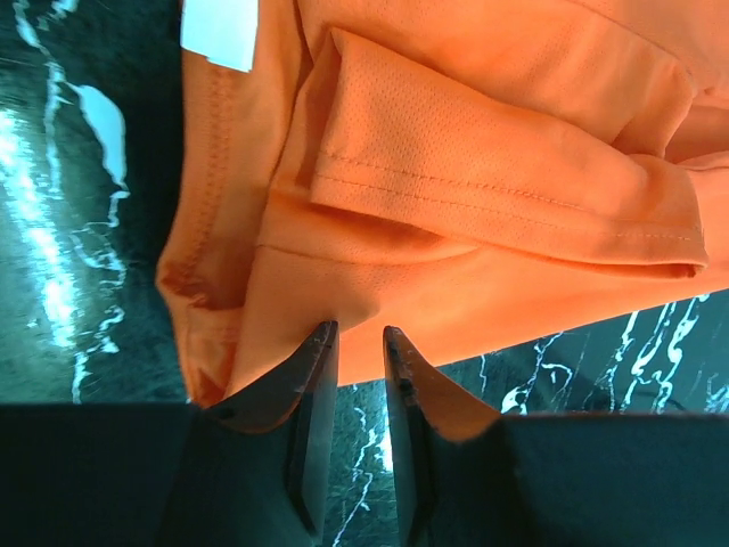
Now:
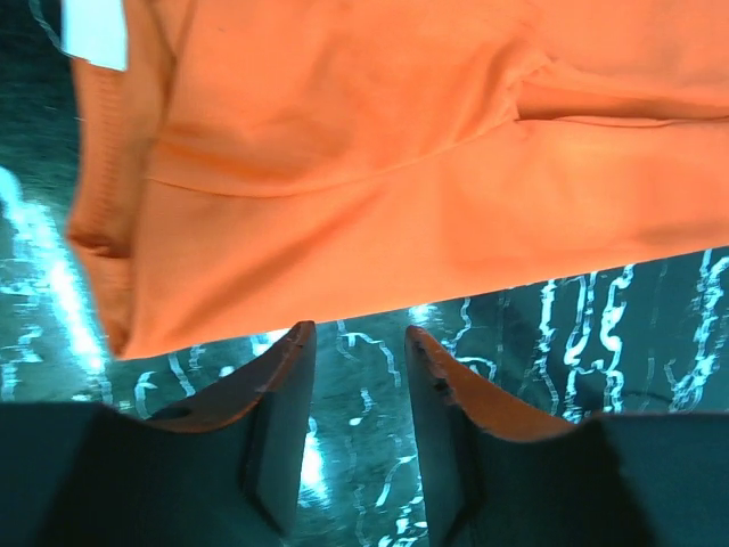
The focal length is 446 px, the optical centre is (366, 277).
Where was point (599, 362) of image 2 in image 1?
[658, 373]
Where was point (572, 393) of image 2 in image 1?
[627, 402]
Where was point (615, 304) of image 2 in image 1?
[690, 317]
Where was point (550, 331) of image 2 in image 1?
[629, 340]
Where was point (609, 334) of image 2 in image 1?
[675, 346]
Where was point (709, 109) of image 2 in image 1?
out of view
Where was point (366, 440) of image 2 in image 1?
hidden
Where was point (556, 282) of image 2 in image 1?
hidden
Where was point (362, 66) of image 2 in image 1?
[561, 21]
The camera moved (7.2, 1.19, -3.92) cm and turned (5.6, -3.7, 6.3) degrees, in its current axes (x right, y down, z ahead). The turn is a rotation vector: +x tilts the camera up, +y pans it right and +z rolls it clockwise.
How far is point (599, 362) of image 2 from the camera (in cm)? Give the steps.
Match in image 1: (658, 373)
Lens distortion: small
With the camera's turn undone = (658, 373) rotated by (-5.6, 3.7, -6.3) degrees = (721, 388)
Shift in x = 721 - 599 = 122 px
Pixels from centre = 721 - 366 = 355 px
Depth = (focal length · move right - pixels from centre · move ahead) / shift = (446 · 7.2 - 355 · (-3.92)) / 122 = (3211.2 - (-1391.6)) / 122 = 4602.8 / 122 = 37.7 cm
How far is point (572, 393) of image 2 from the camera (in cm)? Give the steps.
Match in image 1: (627, 402)
Lens distortion: small
With the camera's turn undone = (627, 402) rotated by (-5.6, 3.7, -6.3) degrees = (692, 423)
Shift in x = 692 - 572 = 120 px
Pixels from centre = 692 - 366 = 326 px
Depth = (focal length · move right - pixels from centre · move ahead) / shift = (446 · 7.2 - 326 · (-3.92)) / 120 = (3211.2 - (-1277.92)) / 120 = 4489.12 / 120 = 37.4 cm
